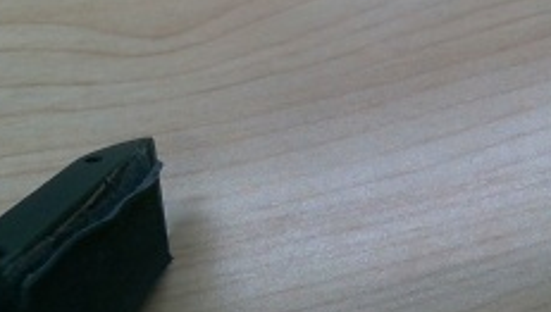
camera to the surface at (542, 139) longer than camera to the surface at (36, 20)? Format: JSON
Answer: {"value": false}
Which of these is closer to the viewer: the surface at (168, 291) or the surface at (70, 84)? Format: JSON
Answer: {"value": "surface at (168, 291)"}
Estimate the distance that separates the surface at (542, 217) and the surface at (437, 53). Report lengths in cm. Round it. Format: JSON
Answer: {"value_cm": 4}
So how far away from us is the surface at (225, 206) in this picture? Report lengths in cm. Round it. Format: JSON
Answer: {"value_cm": 10}
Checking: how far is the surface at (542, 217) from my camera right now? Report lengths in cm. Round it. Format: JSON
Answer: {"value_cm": 9}
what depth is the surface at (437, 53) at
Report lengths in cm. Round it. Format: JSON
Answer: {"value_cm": 11}
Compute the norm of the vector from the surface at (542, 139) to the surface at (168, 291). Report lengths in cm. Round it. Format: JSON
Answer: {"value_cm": 8}
